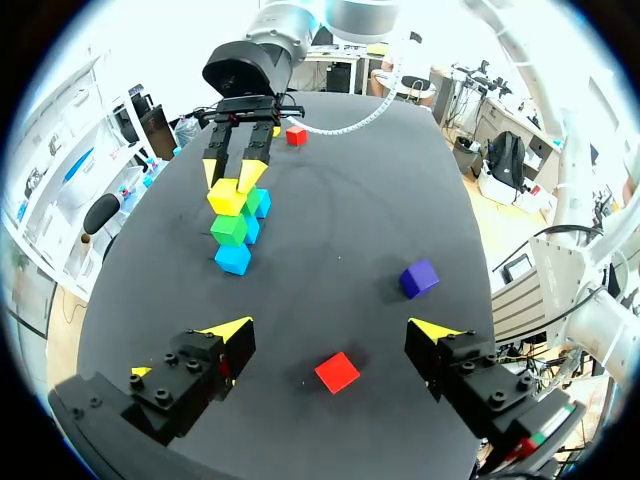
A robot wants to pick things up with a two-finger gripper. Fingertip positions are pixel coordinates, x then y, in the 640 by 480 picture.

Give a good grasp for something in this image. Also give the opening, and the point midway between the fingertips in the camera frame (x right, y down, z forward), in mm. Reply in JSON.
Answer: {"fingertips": [[314, 386], [357, 356]], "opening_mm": 53, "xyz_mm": [6, 126, 181]}

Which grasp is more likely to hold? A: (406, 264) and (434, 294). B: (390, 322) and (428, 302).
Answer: A

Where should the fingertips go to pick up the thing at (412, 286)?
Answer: [[407, 260], [432, 302]]

